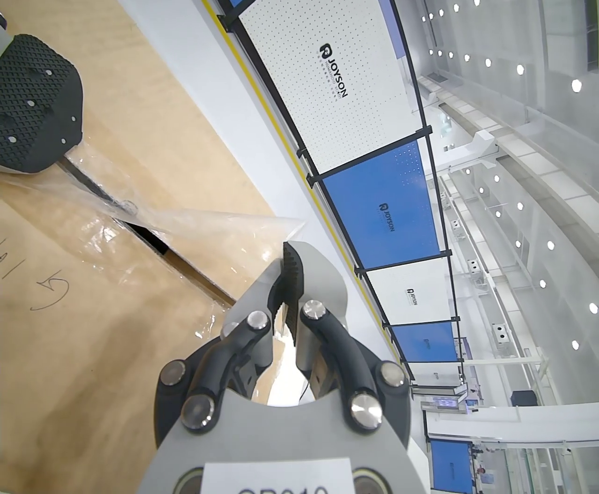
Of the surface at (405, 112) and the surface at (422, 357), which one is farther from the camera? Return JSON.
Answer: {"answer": "surface at (422, 357)"}
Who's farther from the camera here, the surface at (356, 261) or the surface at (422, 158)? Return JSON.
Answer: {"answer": "surface at (356, 261)"}
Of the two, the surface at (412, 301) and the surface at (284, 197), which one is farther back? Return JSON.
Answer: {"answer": "surface at (412, 301)"}
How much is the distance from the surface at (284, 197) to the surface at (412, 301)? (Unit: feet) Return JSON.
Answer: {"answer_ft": 8.9}
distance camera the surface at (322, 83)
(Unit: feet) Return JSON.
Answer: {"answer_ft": 6.2}
